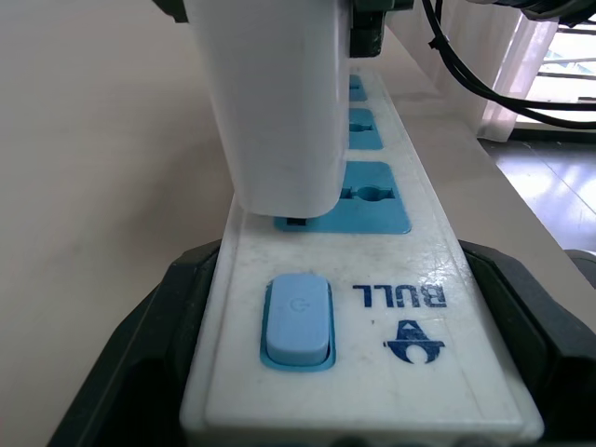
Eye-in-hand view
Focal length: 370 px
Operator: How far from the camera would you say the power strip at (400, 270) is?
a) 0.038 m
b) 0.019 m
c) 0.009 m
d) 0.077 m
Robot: d
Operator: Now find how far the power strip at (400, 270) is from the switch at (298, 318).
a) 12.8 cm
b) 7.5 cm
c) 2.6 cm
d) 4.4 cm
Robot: c
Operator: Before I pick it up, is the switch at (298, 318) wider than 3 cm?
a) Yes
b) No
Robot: b
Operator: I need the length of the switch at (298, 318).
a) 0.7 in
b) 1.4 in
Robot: a
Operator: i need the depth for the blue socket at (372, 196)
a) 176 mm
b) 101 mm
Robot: b
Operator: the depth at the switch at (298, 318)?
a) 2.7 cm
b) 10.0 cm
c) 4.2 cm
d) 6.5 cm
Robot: d
